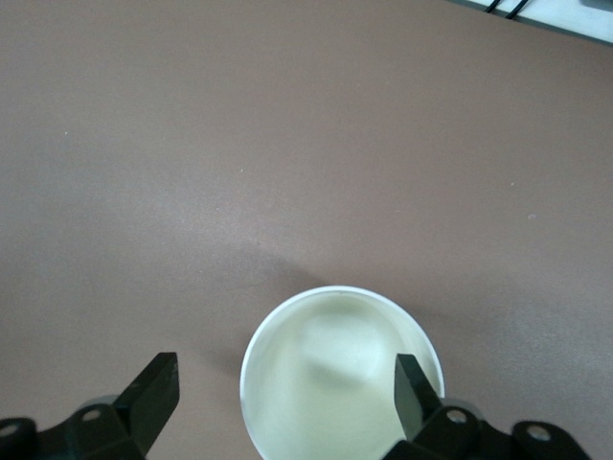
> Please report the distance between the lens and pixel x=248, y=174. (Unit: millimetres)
233
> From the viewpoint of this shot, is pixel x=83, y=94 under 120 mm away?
Nope.
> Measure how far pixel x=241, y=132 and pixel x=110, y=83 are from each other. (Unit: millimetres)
97
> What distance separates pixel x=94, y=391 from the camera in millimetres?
227
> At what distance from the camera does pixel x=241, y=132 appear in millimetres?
236
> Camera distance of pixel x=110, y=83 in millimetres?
246
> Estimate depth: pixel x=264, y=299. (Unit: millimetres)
225
